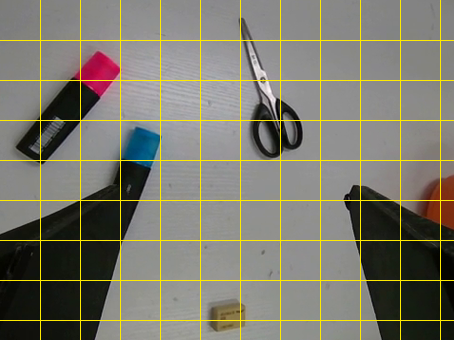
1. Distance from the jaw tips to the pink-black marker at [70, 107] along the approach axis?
roughly 5.4 inches
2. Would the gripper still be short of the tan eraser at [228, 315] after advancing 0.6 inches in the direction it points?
yes
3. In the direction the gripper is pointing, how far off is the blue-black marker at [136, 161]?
roughly 4.7 inches
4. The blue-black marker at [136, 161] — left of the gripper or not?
yes
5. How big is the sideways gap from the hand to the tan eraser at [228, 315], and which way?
left: 0.7 inches
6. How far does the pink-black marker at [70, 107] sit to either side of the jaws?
left: 5.6 inches
